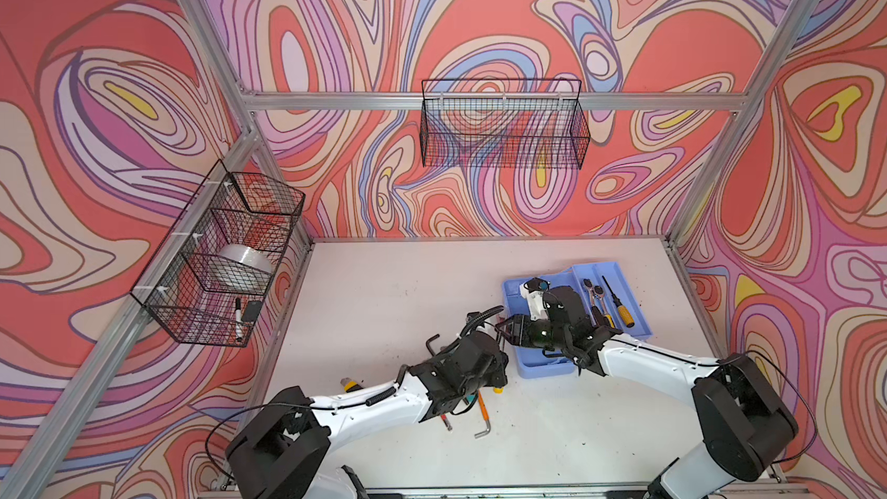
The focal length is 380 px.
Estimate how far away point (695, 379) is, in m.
0.495
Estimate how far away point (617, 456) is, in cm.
82.7
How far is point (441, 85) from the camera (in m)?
0.917
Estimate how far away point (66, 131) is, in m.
0.530
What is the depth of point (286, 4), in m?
0.785
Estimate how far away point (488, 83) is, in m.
0.921
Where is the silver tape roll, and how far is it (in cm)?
(244, 253), 75.4 cm
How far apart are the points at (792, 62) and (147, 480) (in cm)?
148.4
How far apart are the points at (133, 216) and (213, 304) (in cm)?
20.5
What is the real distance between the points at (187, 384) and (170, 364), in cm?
6.5
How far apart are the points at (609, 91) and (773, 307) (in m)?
0.626
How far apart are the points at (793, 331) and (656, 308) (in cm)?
31.7
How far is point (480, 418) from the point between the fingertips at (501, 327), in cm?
21.1
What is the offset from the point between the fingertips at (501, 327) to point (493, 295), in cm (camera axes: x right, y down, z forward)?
-0.7, -6.3, 21.4
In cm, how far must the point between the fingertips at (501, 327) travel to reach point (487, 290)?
23.5
